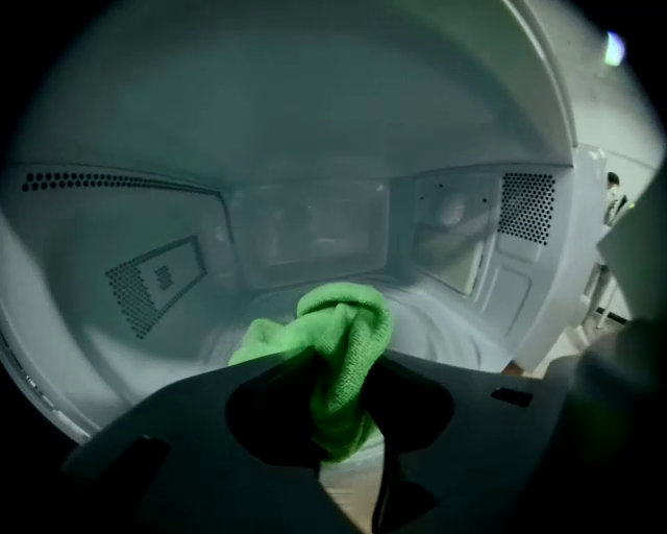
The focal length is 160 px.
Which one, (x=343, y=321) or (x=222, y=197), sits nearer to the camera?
(x=343, y=321)

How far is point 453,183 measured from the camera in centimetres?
14.7

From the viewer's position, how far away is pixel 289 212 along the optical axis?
24.2cm

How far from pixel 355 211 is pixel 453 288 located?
0.20 metres

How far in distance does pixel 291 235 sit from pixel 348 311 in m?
0.20

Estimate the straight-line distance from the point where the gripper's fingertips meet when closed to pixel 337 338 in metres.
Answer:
0.03

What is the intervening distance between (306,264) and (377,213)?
6.41 inches

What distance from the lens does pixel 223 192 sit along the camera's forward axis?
19.5 centimetres

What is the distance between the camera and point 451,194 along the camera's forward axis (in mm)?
154

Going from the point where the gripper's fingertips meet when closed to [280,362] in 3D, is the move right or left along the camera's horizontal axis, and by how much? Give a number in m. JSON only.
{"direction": "left", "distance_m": 0.036}

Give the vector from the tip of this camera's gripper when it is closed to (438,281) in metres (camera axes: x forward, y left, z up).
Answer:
(0.086, -0.135, 0.035)

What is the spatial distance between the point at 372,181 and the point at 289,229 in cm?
16.9

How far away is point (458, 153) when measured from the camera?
10.9cm

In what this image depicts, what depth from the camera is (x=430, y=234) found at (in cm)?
20.0

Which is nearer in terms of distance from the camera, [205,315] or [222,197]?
[205,315]

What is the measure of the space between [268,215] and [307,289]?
0.14 metres

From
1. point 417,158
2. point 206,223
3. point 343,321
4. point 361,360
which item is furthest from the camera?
point 206,223

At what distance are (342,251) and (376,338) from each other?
0.23 meters

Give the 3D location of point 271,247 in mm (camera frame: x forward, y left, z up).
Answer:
(254, 108, 34)

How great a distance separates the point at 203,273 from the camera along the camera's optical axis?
171mm

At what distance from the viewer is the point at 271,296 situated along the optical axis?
24.8 cm

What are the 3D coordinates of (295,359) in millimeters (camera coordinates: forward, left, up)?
(75, 21, -49)

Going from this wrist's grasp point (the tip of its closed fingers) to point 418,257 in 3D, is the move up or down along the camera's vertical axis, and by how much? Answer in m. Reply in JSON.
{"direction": "up", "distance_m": 0.070}

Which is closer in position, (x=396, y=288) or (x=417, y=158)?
(x=417, y=158)

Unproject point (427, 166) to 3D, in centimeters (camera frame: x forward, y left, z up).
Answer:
(16.0, -11.6, 12.7)

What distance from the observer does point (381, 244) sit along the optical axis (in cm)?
30.5

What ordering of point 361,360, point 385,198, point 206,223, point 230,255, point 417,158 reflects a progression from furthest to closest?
point 385,198 > point 230,255 > point 206,223 > point 417,158 > point 361,360
